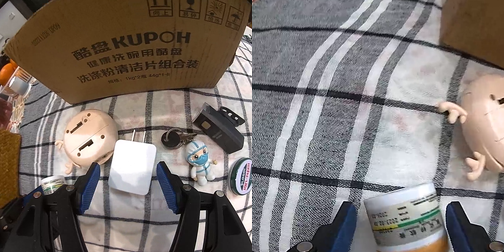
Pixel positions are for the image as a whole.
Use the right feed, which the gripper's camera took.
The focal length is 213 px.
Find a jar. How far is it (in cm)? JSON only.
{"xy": [409, 227], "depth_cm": 9.5}
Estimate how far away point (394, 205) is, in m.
0.10
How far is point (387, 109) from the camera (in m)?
0.14
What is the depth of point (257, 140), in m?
0.12
